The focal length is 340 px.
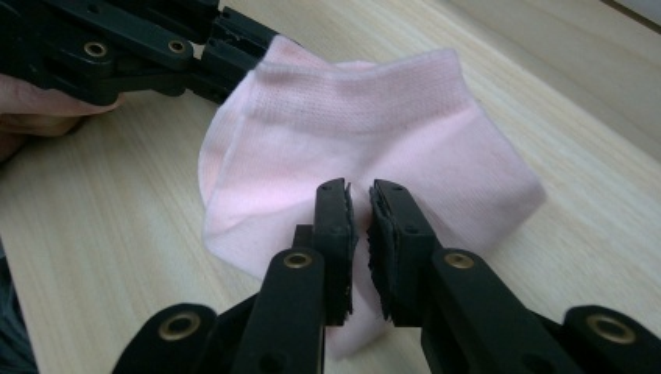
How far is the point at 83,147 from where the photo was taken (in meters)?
0.167

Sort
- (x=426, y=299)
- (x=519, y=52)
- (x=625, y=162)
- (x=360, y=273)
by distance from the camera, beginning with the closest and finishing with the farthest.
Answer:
(x=426, y=299) → (x=360, y=273) → (x=625, y=162) → (x=519, y=52)

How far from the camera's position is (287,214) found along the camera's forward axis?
0.096 m

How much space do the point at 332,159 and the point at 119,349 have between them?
0.367ft

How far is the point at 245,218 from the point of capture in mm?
98

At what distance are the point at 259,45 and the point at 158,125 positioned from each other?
0.073m

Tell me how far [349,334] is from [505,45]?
0.415 feet

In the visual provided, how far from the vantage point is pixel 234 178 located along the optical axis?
0.099 meters

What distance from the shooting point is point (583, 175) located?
115 mm

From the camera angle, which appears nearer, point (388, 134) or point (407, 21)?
point (388, 134)

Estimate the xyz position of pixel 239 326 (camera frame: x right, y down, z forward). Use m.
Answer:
(-0.017, 0.026, 0.063)

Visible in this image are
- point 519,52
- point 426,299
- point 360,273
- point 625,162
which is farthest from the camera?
point 519,52

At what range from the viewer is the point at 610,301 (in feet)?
0.334

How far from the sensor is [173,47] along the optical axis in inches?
4.21

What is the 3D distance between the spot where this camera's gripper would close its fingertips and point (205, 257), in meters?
0.066

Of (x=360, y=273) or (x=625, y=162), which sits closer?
(x=360, y=273)

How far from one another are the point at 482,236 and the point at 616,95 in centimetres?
8.6

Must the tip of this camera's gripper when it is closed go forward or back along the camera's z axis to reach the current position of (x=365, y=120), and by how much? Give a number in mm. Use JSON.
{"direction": "back", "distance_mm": 21}

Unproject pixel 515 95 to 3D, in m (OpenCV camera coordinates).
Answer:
(0.071, -0.035, 0.129)

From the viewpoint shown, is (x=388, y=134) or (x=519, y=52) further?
(x=519, y=52)

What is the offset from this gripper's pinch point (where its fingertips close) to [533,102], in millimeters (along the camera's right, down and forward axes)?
(68, -38, 15)

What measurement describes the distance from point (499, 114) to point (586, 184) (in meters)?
0.038

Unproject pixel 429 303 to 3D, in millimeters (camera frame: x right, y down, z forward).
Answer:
(20, 24, 69)

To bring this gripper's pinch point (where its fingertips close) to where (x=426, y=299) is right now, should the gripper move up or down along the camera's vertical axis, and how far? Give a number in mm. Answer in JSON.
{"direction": "down", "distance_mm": 17}

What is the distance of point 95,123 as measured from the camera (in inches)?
6.72

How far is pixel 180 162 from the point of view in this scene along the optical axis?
152mm

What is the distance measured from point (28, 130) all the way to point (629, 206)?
0.796 ft
